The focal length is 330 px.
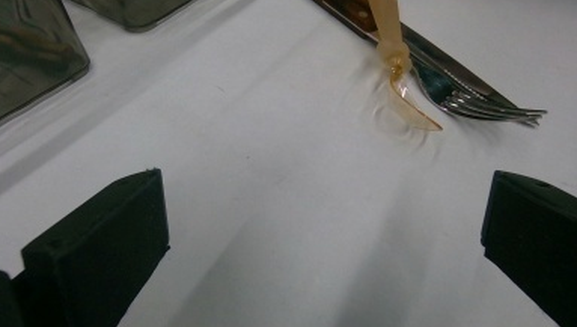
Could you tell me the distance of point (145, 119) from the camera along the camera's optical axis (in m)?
0.15

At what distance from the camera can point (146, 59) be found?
0.580ft

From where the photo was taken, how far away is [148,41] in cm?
18.5

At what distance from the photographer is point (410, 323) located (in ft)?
0.36

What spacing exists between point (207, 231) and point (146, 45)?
119 millimetres

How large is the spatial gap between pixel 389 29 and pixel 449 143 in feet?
0.24

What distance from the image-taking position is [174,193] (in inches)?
5.19

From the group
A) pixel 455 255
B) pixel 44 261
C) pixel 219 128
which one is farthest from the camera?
pixel 219 128

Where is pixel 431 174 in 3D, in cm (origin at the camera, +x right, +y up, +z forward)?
(6.5, -0.5, 14.7)

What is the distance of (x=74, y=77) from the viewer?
16.4 centimetres

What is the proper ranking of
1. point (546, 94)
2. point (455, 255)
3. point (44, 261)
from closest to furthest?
1. point (44, 261)
2. point (455, 255)
3. point (546, 94)

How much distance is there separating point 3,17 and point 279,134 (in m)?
0.12

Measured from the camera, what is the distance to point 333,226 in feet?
0.42

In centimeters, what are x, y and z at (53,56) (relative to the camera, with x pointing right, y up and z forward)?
(-11.0, 5.0, 15.2)

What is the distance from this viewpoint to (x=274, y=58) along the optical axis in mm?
185

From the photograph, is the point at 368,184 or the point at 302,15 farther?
the point at 302,15

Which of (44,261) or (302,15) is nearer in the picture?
(44,261)

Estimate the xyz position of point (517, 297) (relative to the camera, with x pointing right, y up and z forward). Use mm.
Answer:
(84, -49, 118)

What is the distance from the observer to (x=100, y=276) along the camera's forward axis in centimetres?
6.2

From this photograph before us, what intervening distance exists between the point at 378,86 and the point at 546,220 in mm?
123

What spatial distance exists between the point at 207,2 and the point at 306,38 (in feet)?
0.24

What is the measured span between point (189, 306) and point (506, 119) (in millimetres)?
170

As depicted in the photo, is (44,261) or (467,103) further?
(467,103)
